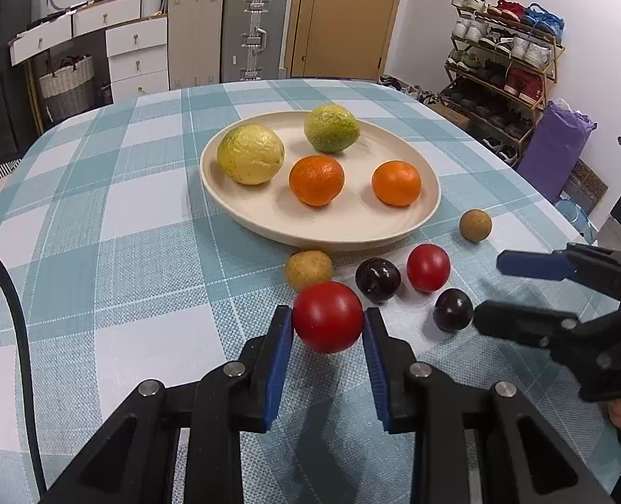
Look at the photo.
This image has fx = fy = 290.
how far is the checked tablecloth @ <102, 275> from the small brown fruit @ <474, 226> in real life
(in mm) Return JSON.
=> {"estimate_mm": 270}
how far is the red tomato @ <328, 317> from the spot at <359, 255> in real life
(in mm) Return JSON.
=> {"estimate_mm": 86}
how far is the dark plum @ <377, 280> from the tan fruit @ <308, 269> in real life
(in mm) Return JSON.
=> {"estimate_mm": 38}
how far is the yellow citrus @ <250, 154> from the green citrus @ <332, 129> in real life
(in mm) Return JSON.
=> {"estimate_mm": 90}
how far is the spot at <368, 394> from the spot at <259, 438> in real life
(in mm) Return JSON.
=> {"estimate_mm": 57}
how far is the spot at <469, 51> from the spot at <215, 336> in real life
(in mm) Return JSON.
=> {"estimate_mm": 2418}
